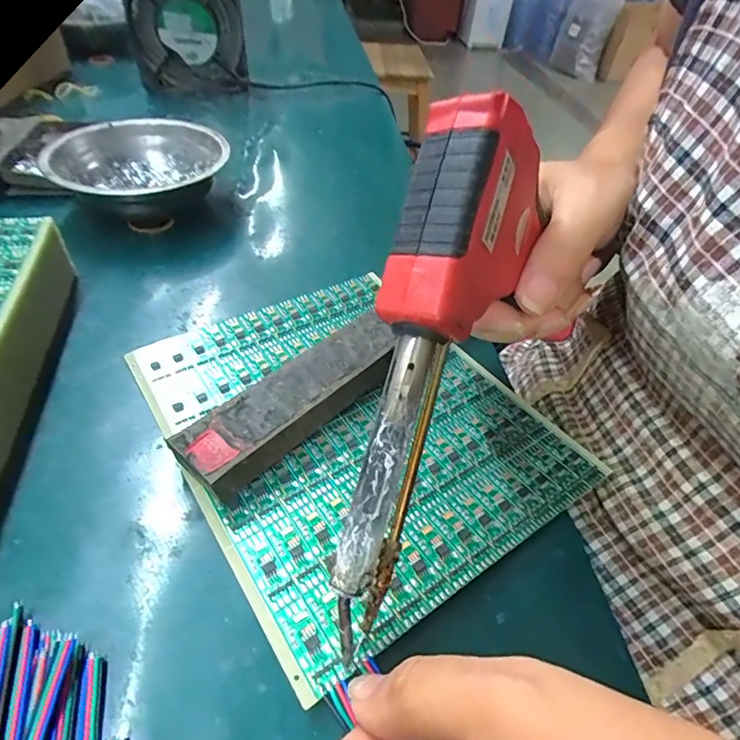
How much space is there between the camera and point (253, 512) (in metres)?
0.205

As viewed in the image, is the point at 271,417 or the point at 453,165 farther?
the point at 271,417

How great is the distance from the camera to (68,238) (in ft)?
1.095

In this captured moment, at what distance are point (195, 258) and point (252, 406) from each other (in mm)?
173

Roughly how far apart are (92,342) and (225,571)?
15.7 centimetres

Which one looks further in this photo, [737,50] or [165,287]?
[165,287]

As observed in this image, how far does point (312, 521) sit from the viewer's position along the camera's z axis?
20.3 centimetres

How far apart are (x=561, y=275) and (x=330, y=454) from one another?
0.416 ft

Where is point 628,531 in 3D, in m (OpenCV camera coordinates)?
(0.117, 0.074, 0.221)

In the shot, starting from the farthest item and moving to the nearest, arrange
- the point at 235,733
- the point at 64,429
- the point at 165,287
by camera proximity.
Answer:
the point at 165,287
the point at 64,429
the point at 235,733

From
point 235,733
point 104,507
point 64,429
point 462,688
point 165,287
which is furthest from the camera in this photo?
point 165,287

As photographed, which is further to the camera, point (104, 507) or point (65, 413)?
point (65, 413)

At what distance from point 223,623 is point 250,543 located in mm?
30

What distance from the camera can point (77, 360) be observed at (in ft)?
0.841

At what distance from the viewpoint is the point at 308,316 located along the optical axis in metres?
0.298

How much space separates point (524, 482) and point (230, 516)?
0.131 meters

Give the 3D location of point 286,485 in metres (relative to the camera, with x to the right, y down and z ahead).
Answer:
(-0.037, 0.051, 0.215)

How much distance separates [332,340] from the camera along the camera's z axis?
25.4 cm

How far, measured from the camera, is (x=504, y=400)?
260 millimetres

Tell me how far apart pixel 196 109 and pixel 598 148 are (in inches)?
18.32

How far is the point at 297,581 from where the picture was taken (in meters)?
0.184

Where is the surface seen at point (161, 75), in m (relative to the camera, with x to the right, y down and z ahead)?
(-0.241, -0.341, 0.562)

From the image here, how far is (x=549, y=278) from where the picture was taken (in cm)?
18.8
